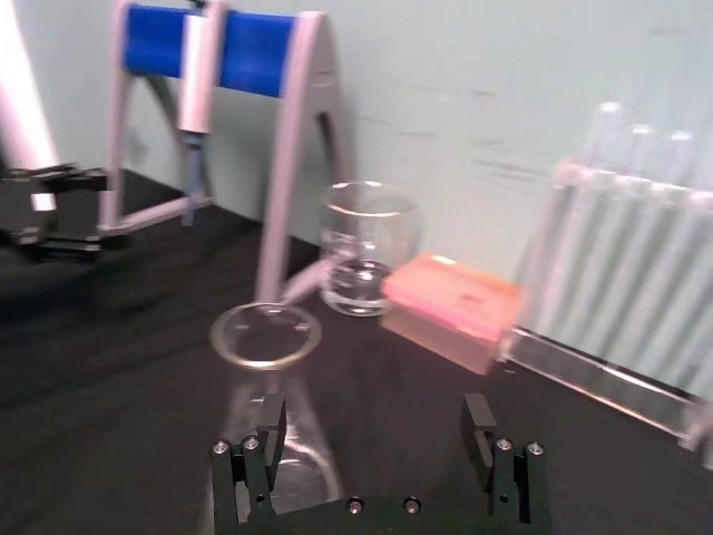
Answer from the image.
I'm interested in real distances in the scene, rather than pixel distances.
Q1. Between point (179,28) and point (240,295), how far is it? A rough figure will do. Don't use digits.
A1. Twenty-eight centimetres.

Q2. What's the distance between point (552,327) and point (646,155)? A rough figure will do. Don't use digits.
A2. Eighteen centimetres.

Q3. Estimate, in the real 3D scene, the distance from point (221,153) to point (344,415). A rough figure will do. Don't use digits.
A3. Forty-five centimetres.

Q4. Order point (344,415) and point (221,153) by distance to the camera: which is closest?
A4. Point (344,415).

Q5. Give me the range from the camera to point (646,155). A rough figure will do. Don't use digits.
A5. Thirty-three centimetres.

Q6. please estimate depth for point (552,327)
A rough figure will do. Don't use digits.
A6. Forty-three centimetres.

